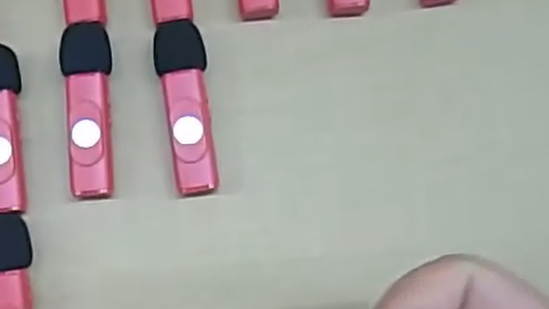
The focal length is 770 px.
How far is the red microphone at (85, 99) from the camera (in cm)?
28.8
